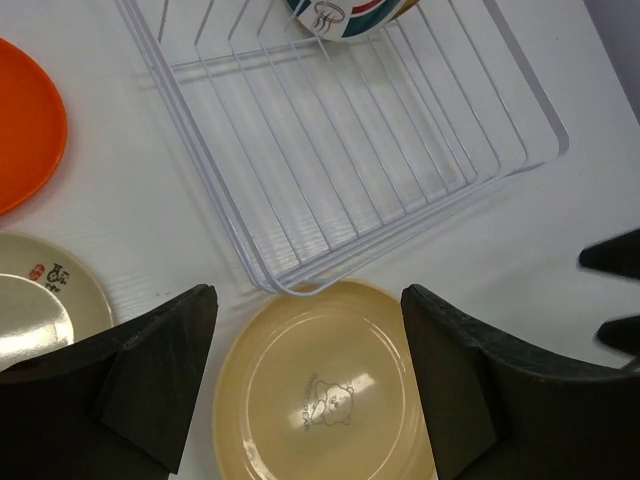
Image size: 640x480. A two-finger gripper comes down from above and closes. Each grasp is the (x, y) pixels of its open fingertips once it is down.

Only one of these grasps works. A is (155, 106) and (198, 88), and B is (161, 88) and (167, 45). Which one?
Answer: A

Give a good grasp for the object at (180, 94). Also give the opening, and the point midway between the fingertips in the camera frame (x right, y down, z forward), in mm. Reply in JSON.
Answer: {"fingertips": [[155, 77], [181, 71]], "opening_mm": 22, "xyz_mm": [-130, -144, 327]}

